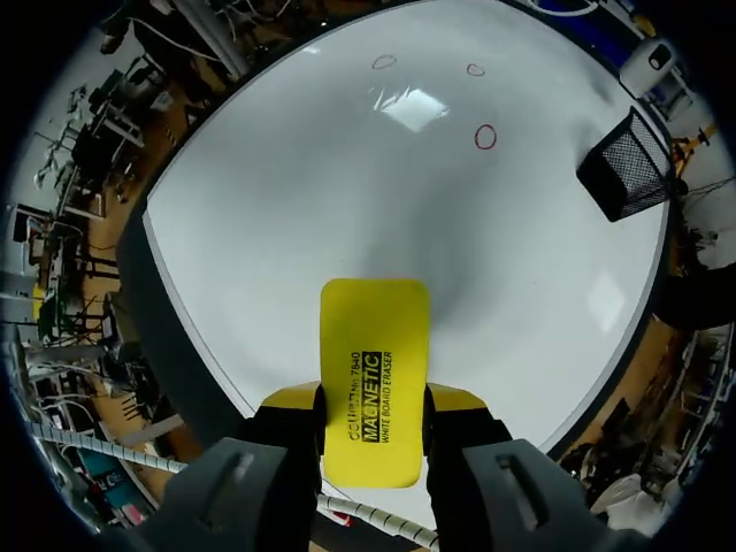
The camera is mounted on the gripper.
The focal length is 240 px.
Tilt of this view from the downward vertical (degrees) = 10°
